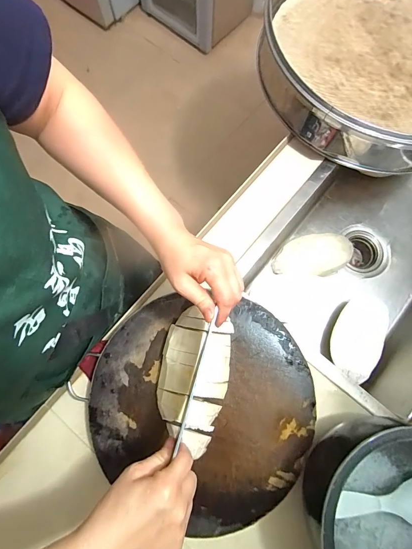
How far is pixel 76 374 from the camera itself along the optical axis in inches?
20.19

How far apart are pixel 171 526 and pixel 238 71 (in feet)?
5.679

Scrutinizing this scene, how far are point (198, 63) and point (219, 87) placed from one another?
8.00 inches

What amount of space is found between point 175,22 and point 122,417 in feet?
6.172

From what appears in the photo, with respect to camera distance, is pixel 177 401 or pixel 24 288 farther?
pixel 177 401

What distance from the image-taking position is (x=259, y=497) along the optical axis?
17.28 inches

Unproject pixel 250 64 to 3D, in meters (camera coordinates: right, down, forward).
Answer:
(0.216, -1.016, 1.499)

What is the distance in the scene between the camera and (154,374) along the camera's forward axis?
480 mm

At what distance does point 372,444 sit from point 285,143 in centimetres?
51.7

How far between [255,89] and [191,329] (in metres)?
1.379

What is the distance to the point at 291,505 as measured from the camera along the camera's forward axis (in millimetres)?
484

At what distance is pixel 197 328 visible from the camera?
45.1 centimetres

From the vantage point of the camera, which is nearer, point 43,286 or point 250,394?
point 43,286

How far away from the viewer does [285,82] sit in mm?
542

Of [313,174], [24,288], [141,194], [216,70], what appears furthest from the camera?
[216,70]

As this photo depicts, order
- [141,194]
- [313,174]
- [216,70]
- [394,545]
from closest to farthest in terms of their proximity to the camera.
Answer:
[141,194], [394,545], [313,174], [216,70]

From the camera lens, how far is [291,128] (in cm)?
59.6

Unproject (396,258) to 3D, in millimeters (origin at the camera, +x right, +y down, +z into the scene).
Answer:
(477, -41, 773)

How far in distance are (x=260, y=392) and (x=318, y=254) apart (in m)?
0.387

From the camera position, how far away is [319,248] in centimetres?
72.6

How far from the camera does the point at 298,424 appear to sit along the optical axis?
1.505ft

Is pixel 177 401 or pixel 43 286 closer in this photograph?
pixel 43 286

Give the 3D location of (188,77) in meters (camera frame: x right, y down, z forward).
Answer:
(-0.092, -1.033, 1.626)
